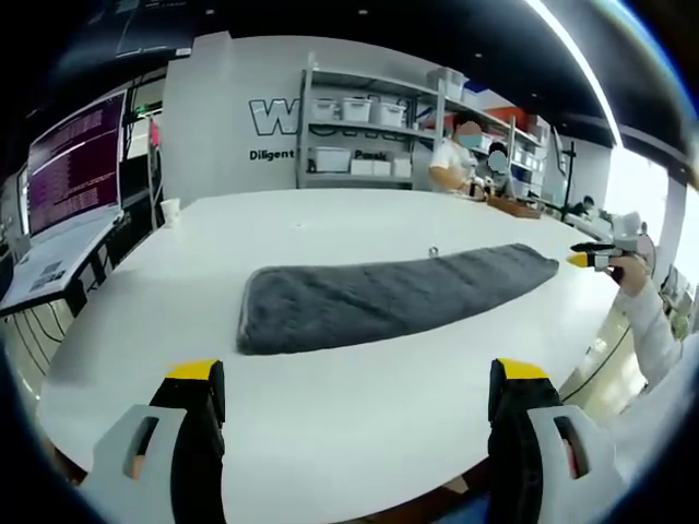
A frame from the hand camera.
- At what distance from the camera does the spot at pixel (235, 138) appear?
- approximately 215 cm
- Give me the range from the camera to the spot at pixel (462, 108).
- approximately 234 cm
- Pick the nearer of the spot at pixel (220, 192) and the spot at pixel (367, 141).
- the spot at pixel (220, 192)
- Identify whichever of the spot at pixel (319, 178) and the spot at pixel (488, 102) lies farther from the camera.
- the spot at pixel (488, 102)
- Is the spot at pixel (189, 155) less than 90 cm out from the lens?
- no
